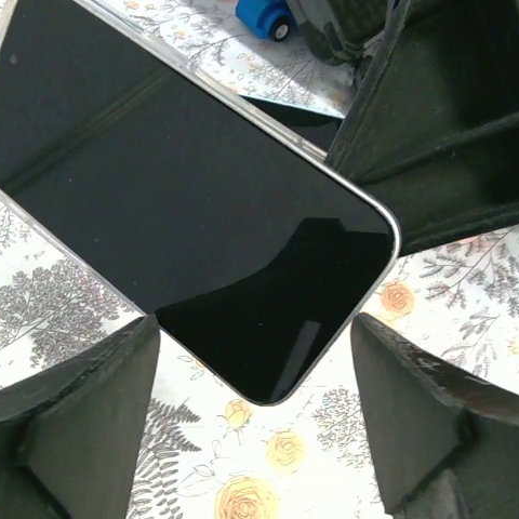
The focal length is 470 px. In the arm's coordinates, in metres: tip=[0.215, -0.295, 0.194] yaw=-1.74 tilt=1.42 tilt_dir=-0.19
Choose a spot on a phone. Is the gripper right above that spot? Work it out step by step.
Phone: at (152, 173)
Going straight down, the gripper lands at: (251, 323)
Gap right in the picture: about -0.034 m
Gap up in the picture: about 0.036 m
Picture right, in the arm's axes = (cos(yaw), sin(yaw)) = (cos(-1.74), sin(-1.74)) = (-0.168, -0.986)
Picture up, in the arm's axes = (-sin(yaw), cos(yaw)) = (0.986, -0.168)
Move = gap right * picture right + gap up * picture up = -0.034 * (-0.168, -0.986) + 0.036 * (0.986, -0.168) = (0.041, 0.027) m
Target = tip + move = (0.215, -0.295) + (0.041, 0.027) = (0.256, -0.268) m
Length of the move = sqrt(0.041^2 + 0.027^2) = 0.049 m
Lined up (within 0.02 m)? 0.049 >= 0.02, so no
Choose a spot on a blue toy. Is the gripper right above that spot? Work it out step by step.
Blue toy: at (267, 24)
Going straight down, the gripper lands at: (251, 323)
Gap right in the picture: about 0.032 m
Gap up in the picture: about 0.397 m
Picture right, in the arm's axes = (cos(yaw), sin(yaw)) = (cos(-1.74), sin(-1.74)) = (-0.168, -0.986)
Picture up, in the arm's axes = (-sin(yaw), cos(yaw)) = (0.986, -0.168)
Move = gap right * picture right + gap up * picture up = 0.032 * (-0.168, -0.986) + 0.397 * (0.986, -0.168) = (0.386, -0.098) m
Target = tip + move = (0.215, -0.295) + (0.386, -0.098) = (0.601, -0.393) m
Length of the move = sqrt(0.386^2 + (-0.098)^2) = 0.398 m
Lined up (within 0.02 m)? 0.398 >= 0.02, so no
